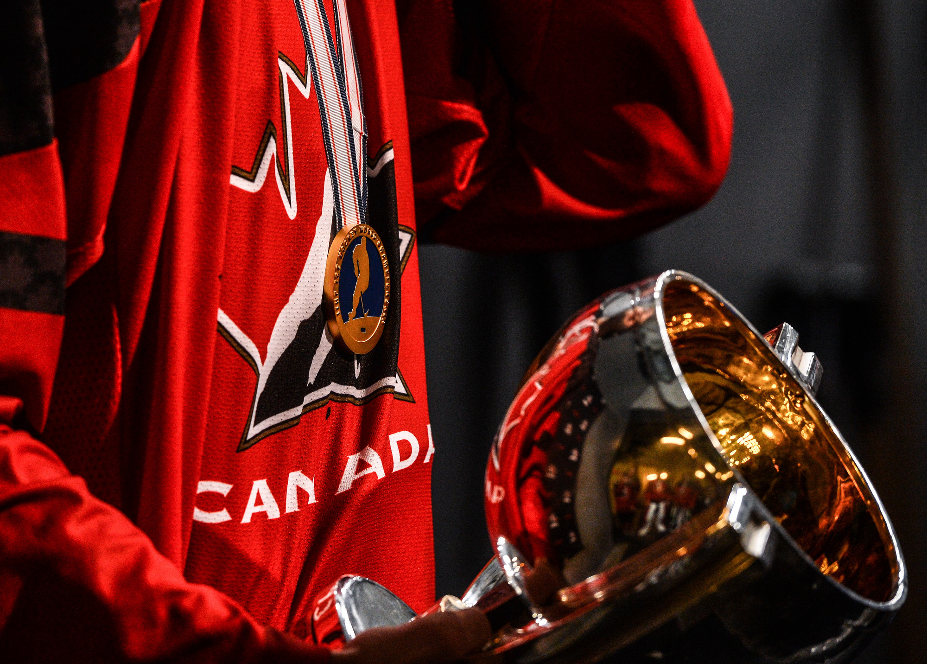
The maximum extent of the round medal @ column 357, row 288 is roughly 75 mm.
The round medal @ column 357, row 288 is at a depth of 602 mm.
